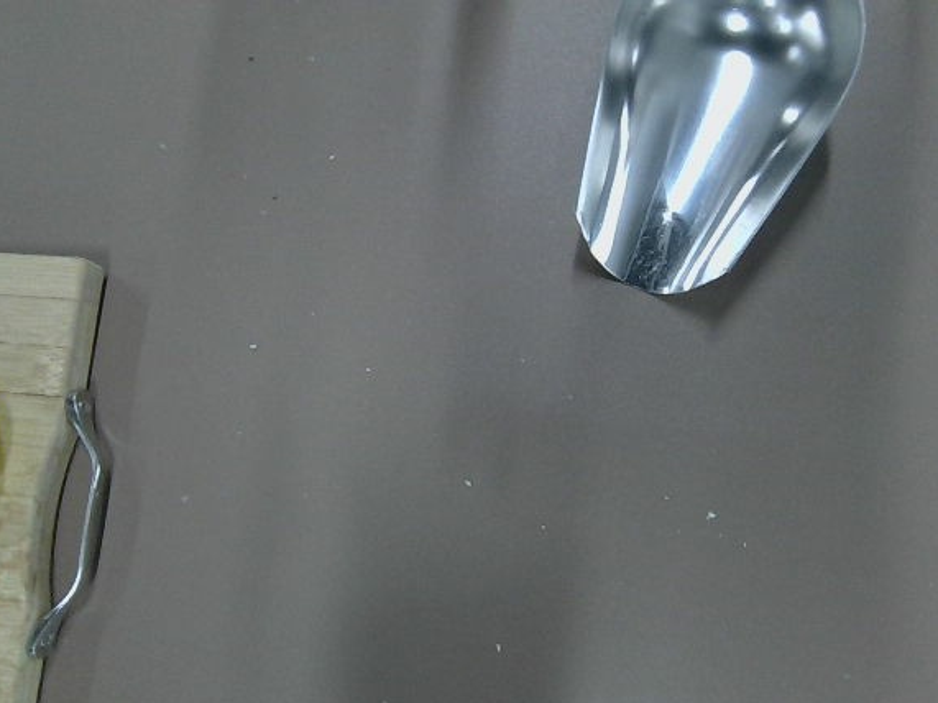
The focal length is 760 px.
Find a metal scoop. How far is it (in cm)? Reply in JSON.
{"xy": [721, 133], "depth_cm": 31.4}
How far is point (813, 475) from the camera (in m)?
0.314
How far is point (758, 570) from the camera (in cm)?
31.2
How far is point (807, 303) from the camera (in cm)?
32.3
